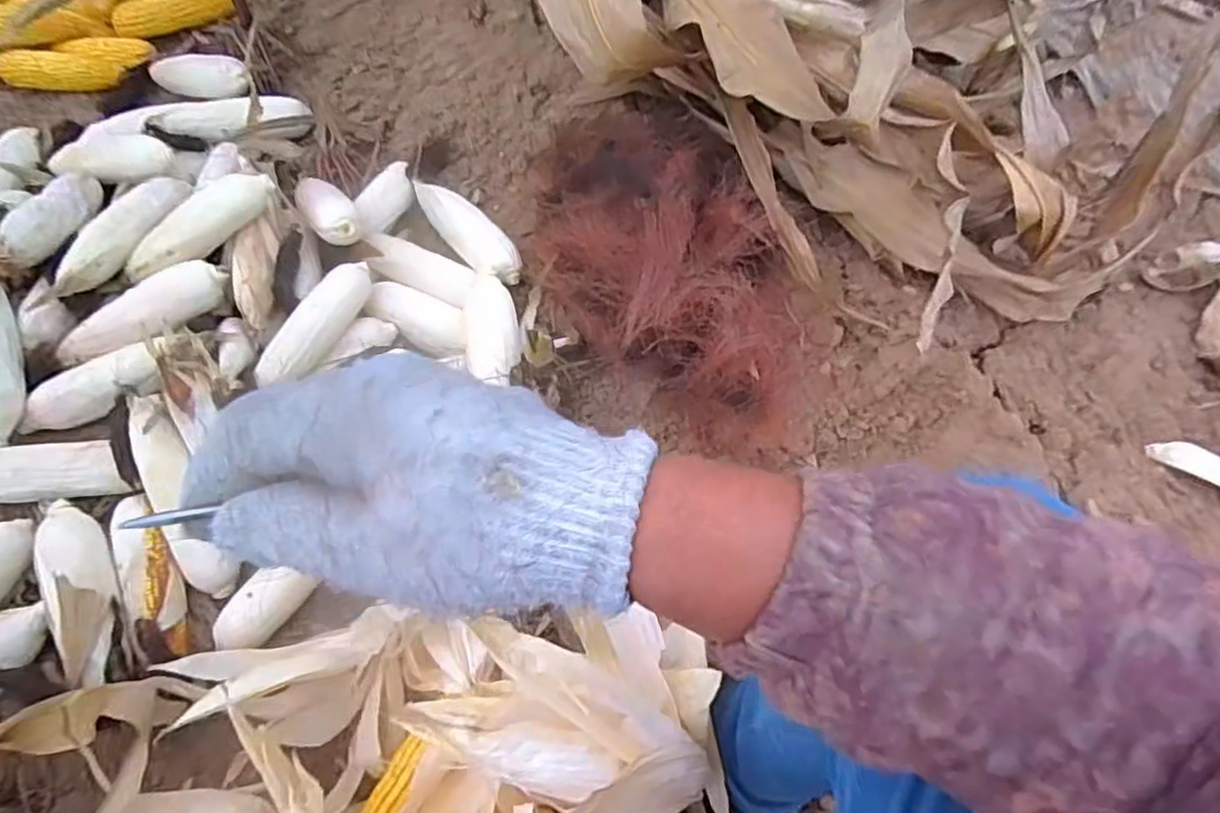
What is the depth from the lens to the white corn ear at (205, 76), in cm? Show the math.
Edge pixels: (149, 76), (249, 76)
True size parallel to the image plane ≈ 14.8 cm
Size in the image = 249 − 149 = 100 px
Focal length ≈ 670 px
Depth = focal length × true size ÷ size in the image = 670 × 14.8 ÷ 100 = 99.2 cm
